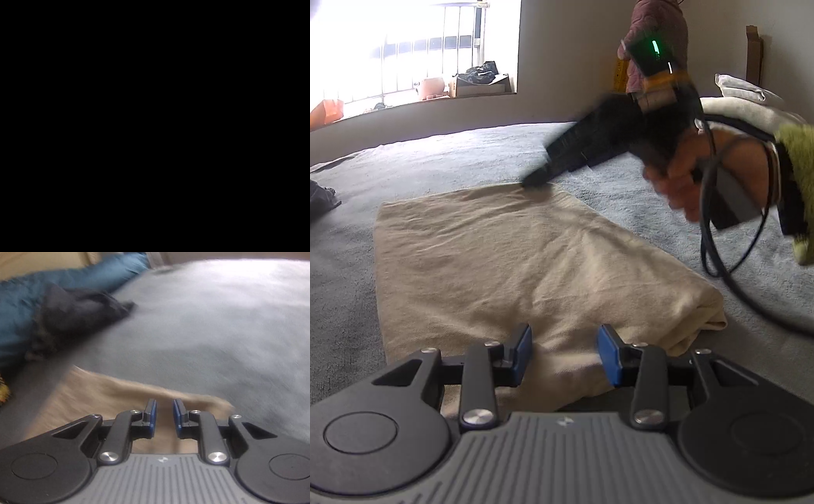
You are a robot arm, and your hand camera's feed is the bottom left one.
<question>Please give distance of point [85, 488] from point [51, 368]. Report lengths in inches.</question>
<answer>Around 18.1 in</answer>
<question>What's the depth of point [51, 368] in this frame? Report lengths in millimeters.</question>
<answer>Around 425 mm</answer>
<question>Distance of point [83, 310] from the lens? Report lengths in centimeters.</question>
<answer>Around 43.4 cm</answer>
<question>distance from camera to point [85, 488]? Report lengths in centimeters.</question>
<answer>Around 4.4 cm</answer>
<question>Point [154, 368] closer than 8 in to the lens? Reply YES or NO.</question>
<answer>NO</answer>
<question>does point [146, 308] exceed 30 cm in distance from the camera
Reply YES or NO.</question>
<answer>YES</answer>
